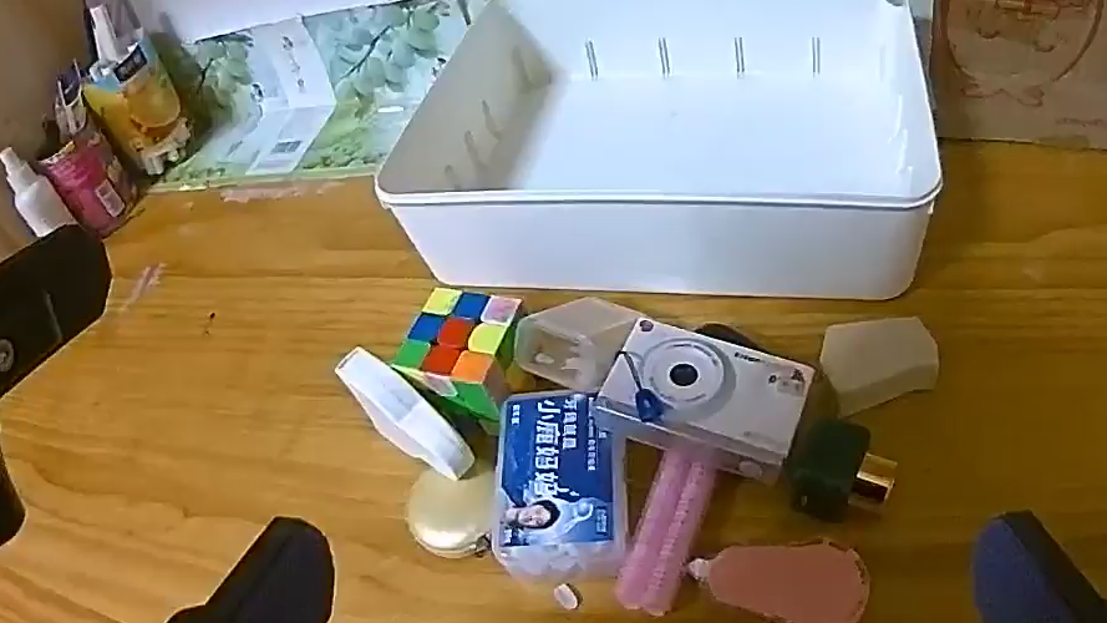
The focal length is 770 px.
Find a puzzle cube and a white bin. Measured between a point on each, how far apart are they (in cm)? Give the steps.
Puzzle cube: at (453, 355), depth ≈ 37.0 cm
White bin: at (730, 136), depth ≈ 53.5 cm
Gap in the image plane ≈ 20.9 cm
Depth gap = 53.5 − 37.0 = 16.5 cm
Straight-line distance = √(gap in the image plane² + depth gap²) = √(20.9² + 16.5²) = 26.6 cm
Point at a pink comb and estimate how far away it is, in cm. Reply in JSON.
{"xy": [646, 586], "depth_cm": 32.0}
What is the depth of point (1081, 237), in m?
0.432
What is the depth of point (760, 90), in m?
0.565
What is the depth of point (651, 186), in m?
0.511
